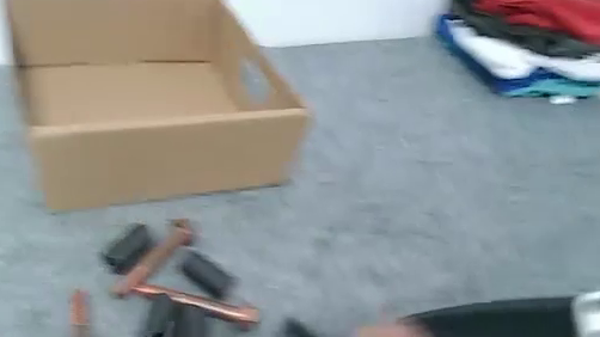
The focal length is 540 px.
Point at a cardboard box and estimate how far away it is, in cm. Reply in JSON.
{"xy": [153, 100], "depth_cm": 47.2}
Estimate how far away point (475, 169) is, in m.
0.49
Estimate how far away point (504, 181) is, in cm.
48.7
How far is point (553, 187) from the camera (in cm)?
49.4
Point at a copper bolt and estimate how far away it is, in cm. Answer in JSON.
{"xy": [179, 236], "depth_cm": 35.9}
